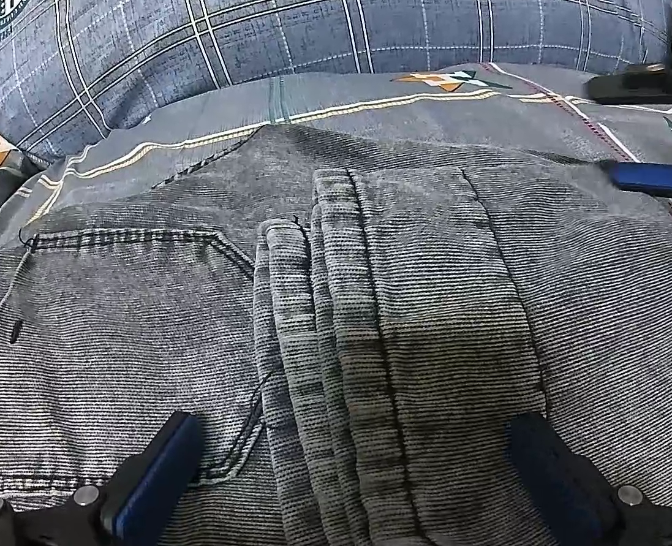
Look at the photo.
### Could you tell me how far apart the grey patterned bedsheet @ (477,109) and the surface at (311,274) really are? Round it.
21 centimetres

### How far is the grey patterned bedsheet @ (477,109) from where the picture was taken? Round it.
25 centimetres

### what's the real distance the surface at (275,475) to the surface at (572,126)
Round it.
29 centimetres

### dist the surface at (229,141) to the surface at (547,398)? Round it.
24 centimetres

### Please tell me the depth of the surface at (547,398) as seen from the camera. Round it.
9 centimetres

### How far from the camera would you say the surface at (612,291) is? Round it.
11 centimetres

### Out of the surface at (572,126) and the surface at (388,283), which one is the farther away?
the surface at (572,126)

